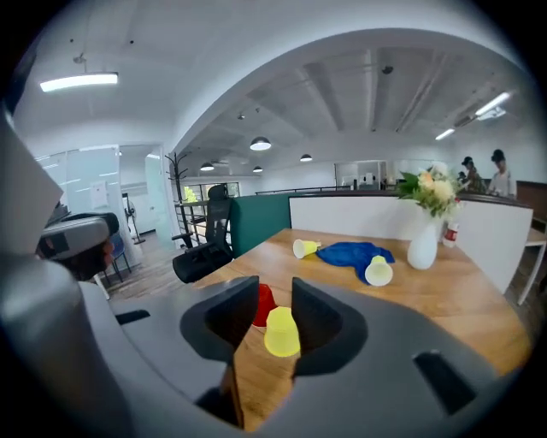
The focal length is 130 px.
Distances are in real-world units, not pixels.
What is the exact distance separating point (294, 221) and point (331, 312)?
0.760 m

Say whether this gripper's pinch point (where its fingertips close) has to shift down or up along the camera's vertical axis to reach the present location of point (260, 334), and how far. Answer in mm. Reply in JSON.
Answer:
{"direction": "down", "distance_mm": 181}

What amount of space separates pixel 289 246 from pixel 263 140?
2887 millimetres

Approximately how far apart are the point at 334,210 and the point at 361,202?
0.468 ft

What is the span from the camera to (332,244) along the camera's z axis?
56.1 centimetres

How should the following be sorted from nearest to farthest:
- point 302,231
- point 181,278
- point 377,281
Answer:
point 377,281, point 302,231, point 181,278

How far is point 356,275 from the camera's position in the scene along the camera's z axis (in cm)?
33.8

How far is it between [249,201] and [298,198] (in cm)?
46.3

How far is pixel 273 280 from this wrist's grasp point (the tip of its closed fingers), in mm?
302

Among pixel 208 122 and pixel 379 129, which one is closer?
pixel 208 122

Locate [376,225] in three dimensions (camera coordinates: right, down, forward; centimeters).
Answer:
(50.3, 4.1, 54.6)

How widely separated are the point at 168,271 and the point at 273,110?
4504mm

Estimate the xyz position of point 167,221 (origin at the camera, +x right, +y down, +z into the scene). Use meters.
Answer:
(-2.403, 0.087, 2.391)

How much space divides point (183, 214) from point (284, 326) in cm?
203.5

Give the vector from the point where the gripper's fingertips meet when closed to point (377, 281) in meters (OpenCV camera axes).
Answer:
(0.288, 0.125, 0.172)

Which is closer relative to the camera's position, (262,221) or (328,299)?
(328,299)

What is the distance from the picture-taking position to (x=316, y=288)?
0.085m

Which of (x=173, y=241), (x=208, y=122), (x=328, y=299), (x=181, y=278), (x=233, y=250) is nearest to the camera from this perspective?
(x=328, y=299)

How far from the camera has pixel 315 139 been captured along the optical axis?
16.330ft

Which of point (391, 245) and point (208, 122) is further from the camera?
point (208, 122)

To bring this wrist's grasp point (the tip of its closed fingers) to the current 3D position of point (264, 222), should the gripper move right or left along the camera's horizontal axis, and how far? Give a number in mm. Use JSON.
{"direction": "left", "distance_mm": 76}

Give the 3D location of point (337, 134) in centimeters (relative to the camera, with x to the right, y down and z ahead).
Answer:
(256.6, -341.4, 452.3)

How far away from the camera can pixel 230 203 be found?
1143mm

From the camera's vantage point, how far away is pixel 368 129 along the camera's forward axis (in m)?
3.807

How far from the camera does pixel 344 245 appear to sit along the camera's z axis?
1.681 feet

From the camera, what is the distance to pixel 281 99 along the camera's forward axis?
2.625 m

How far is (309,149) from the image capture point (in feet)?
17.089
